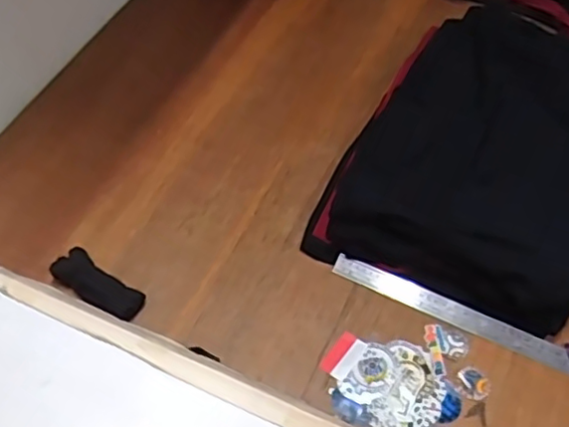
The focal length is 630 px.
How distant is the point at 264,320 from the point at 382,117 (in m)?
0.39

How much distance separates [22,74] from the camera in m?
1.03

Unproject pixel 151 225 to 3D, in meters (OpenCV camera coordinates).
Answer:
(-0.183, 0.016, 0.879)

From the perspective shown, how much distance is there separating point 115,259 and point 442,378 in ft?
1.46

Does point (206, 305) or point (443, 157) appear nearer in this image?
point (206, 305)

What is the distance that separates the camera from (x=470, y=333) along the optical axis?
80.1 centimetres

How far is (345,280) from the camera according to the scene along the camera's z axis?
0.84 m

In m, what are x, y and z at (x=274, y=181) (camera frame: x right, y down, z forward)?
(-0.016, -0.048, 0.960)

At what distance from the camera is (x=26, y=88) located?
1.04m

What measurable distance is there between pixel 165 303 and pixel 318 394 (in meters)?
0.23

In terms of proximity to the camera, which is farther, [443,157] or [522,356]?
[443,157]

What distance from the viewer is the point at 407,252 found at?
0.82 m

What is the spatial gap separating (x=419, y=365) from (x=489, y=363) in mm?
89

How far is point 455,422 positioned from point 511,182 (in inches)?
14.68

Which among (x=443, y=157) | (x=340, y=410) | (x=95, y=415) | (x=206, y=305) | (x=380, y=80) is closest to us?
(x=95, y=415)

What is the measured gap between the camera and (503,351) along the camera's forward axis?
0.79 m

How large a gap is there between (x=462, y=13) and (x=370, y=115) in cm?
29.5

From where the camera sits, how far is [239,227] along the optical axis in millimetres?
897

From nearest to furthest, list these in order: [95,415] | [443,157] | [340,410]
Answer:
1. [95,415]
2. [340,410]
3. [443,157]

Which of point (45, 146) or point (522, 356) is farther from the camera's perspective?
point (45, 146)

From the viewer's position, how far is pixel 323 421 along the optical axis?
1.890 ft

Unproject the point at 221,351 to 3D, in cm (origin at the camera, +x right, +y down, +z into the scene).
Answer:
(-7.8, 17.0, 78.2)

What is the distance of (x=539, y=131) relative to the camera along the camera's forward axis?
984 millimetres
